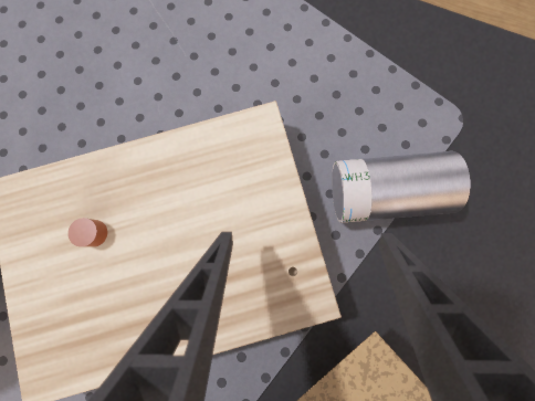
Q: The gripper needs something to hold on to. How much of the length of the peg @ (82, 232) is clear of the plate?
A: approx. 0.4 inches
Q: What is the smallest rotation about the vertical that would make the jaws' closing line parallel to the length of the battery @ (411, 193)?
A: approx. 6 degrees
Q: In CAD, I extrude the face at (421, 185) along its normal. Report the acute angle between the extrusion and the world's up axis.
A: approx. 10 degrees
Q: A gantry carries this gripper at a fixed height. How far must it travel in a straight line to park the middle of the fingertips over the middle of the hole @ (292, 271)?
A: approx. 0.6 inches
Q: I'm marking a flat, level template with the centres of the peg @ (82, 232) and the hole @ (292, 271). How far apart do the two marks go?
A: approx. 3.9 inches
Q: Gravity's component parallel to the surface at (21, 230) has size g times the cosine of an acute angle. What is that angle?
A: approx. 90 degrees
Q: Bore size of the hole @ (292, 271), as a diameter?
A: approx. 0.2 inches
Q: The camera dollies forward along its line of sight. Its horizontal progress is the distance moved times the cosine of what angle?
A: approx. 80 degrees
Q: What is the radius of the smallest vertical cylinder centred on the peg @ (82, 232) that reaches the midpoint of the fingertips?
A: approx. 4.0 inches
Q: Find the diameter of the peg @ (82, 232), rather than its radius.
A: approx. 0.5 inches
